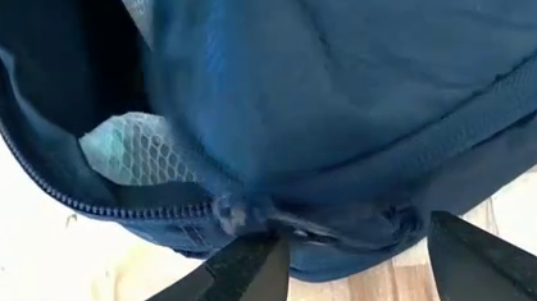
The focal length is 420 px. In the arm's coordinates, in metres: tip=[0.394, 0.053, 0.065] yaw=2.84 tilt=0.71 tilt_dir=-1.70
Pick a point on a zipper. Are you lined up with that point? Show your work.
Zipper: at (195, 210)
Spot straight below the gripper: (375, 258)
Gap right in the image ≈ -0.039 m
Gap up in the image ≈ 0.002 m
Image right, in the arm's axes = (cos(yaw), sin(yaw)) = (cos(2.84), sin(2.84)) = (-0.955, 0.297)
Image up, in the arm's axes = (-sin(yaw), cos(yaw)) = (-0.297, -0.955)
Move = gap right · image right + gap up · image up = -0.039 · (-0.955, 0.297) + 0.002 · (-0.297, -0.955) = (0.037, -0.013) m
New position = tip + move = (0.394, 0.053) + (0.037, -0.013) = (0.431, 0.040) m
Distance to move = √(0.037² + (-0.013)²) = 0.039 m
Lined up (within 0.02 m)? 0.039 ≥ 0.02, so no
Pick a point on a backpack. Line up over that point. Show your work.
Backpack: at (491, 23)
Spot straight below the gripper: (375, 258)
Gap right in the image ≈ 0.047 m
Gap up in the image ≈ 0.081 m
Image right, in the arm's axes = (cos(yaw), sin(yaw)) = (cos(2.84), sin(2.84)) = (-0.955, 0.297)
Image up, in the arm's axes = (-sin(yaw), cos(yaw)) = (-0.297, -0.955)
Move = gap right · image right + gap up · image up = 0.047 · (-0.955, 0.297) + 0.081 · (-0.297, -0.955) = (-0.069, -0.063) m
New position = tip + move = (0.394, 0.053) + (-0.069, -0.063) = (0.325, -0.010) m
Distance to move = √((-0.069)² + (-0.063)²) = 0.093 m
Lined up before the move (within 0.02 m)? 0.093 ≥ 0.02, so no
